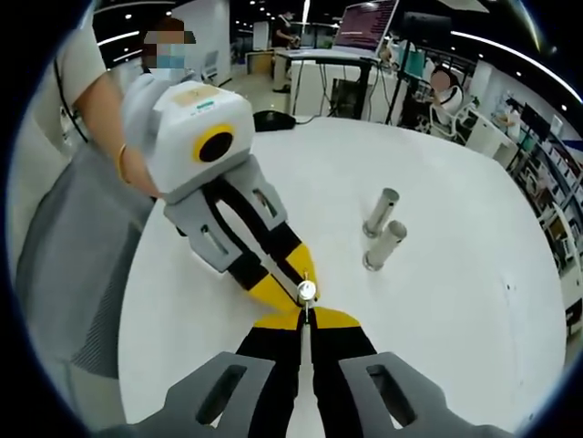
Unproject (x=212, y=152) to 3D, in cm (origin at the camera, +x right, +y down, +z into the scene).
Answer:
(-5.0, -4.0, 9.7)

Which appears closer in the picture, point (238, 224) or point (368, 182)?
point (238, 224)

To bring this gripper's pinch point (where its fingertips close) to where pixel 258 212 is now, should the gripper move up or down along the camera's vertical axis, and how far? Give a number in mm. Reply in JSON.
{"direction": "up", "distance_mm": 70}

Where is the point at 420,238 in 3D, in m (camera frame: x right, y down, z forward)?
(0.166, 0.021, 0.231)

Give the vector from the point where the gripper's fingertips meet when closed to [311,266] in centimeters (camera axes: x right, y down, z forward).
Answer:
(0.4, -2.7, 2.4)

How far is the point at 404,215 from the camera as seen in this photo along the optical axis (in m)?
0.25

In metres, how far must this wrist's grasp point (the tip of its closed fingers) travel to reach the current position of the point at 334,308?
0.06

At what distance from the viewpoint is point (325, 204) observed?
0.844 feet

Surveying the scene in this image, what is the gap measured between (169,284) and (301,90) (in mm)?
2033

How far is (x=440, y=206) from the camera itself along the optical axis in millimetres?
273

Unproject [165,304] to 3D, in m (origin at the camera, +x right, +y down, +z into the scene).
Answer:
(-0.148, 0.089, 0.160)

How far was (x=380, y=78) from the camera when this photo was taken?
4.377 feet

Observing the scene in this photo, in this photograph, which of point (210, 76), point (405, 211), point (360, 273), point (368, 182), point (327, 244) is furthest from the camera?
point (210, 76)

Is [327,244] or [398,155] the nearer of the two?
[327,244]

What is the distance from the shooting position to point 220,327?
156 millimetres

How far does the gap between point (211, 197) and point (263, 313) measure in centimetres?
11.6

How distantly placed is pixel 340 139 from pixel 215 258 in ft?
1.15

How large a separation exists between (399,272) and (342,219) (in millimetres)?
97

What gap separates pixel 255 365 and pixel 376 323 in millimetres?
156

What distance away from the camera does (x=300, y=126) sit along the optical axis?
401 mm

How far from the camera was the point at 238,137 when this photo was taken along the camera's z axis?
0.10 meters

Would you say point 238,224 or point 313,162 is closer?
point 238,224

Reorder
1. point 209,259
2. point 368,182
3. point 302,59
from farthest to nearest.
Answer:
point 302,59 > point 368,182 > point 209,259

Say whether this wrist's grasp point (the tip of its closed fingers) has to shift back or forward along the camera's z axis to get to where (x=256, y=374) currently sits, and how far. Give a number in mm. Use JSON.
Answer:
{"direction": "back", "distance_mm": 80}

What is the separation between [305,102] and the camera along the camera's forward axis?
171.0cm

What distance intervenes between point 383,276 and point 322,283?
7.1cm

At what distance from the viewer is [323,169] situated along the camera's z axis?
30.5cm
